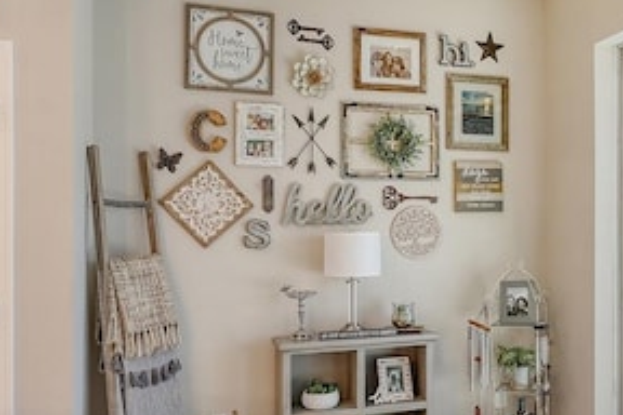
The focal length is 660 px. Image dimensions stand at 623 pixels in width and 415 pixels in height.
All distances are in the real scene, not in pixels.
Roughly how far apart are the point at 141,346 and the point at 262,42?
66.2 inches

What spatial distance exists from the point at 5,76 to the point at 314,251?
5.49 ft

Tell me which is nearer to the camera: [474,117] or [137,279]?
[137,279]

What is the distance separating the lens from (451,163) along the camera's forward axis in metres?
3.87

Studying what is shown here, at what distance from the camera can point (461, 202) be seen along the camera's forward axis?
3.87 m

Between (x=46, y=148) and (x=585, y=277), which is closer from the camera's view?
(x=46, y=148)

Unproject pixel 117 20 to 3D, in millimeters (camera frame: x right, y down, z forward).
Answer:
(-945, -945, 3575)

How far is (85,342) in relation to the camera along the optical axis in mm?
3263

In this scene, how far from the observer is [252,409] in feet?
12.0

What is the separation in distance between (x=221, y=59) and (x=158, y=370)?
63.6 inches

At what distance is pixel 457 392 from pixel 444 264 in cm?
78

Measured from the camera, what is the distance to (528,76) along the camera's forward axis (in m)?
3.98

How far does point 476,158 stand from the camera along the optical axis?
389 cm

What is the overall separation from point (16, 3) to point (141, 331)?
148cm

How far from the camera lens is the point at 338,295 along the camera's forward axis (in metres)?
3.75

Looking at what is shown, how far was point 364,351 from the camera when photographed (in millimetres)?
3518

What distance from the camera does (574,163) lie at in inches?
144

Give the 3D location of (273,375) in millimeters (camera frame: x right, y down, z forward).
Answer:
(-183, 912, 3670)

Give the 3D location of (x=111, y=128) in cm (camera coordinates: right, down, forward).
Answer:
(-97, -39, 355)

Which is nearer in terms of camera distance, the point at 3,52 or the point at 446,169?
the point at 3,52

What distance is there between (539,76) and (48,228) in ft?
9.36
